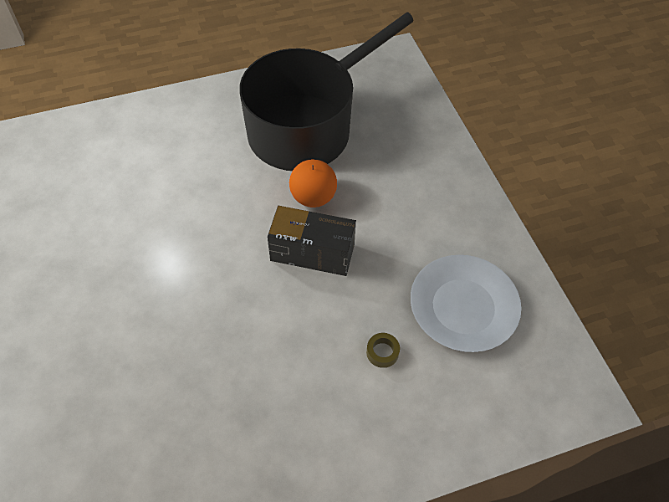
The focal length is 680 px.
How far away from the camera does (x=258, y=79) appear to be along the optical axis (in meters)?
1.261

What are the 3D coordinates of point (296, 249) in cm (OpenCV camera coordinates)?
(-6.1, -0.2, 108.2)

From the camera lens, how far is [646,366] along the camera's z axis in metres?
1.857

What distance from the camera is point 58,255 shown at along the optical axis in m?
1.130

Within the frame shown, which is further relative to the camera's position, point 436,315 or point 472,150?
point 472,150

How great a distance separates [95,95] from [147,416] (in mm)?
1710

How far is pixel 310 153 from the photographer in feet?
3.934

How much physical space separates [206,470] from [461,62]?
197.2 cm

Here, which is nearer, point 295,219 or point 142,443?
point 142,443

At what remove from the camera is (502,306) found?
107.9 centimetres

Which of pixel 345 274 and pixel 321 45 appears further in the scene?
pixel 321 45

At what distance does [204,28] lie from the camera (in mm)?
2596

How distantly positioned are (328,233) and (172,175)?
340 mm

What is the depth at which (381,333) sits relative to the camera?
103.9 centimetres

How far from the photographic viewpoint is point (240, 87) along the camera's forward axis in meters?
1.190

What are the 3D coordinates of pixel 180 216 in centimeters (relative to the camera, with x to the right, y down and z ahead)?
(-26.8, -6.0, 117.8)

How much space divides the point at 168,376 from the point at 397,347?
34.7 centimetres
